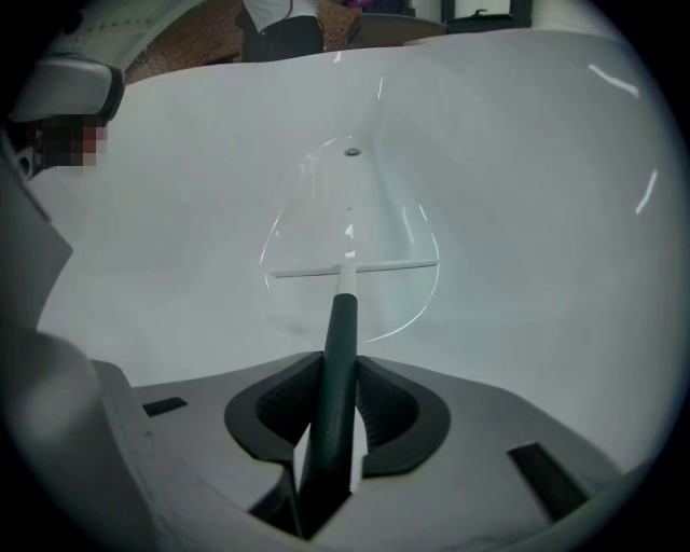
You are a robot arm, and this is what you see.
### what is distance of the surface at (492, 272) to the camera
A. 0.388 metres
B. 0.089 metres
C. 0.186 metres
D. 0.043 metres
C

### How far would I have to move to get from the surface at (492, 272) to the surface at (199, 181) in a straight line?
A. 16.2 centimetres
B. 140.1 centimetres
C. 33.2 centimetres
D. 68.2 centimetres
D

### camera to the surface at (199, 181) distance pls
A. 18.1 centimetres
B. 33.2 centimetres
B

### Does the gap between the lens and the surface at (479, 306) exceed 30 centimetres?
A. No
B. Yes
A

